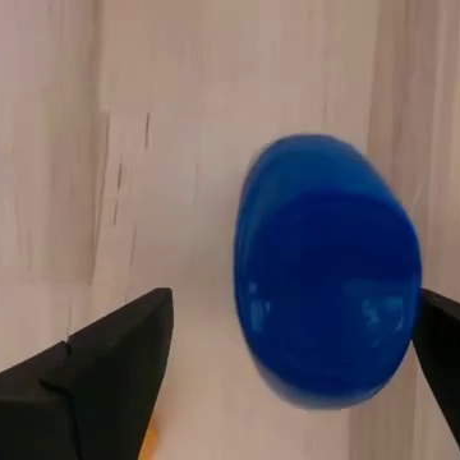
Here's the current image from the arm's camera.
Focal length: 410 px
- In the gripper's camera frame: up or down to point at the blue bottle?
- Up.
